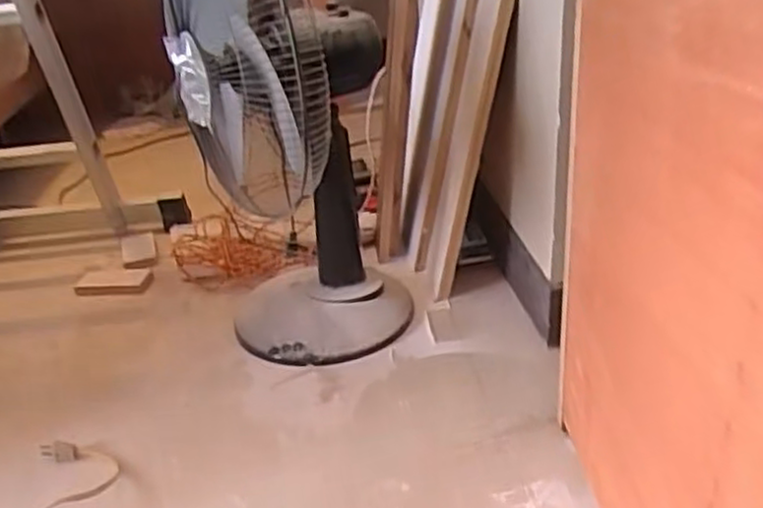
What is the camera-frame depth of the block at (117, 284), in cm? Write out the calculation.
Edge pixels: (75, 283), (152, 281)
Actual span across the view ≈ 14.6 cm
Apparent span = sqrt((152 - 75)^2 + (283 - 281)^2) = 77 px
Focal length ≈ 740 px
Distance = focal length * actual span / apparent span = 740 * 14.6 / 77 = 140.3 cm
